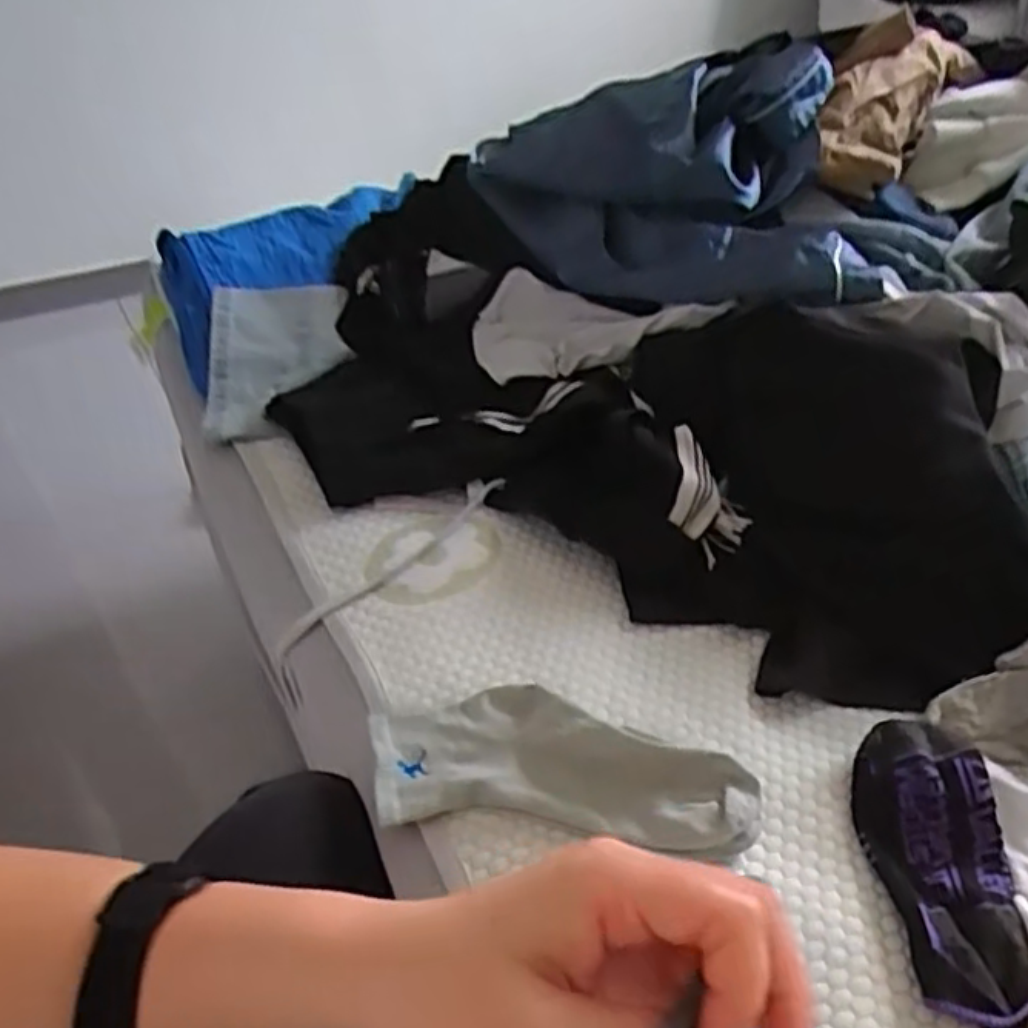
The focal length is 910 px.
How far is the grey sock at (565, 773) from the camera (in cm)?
53.6
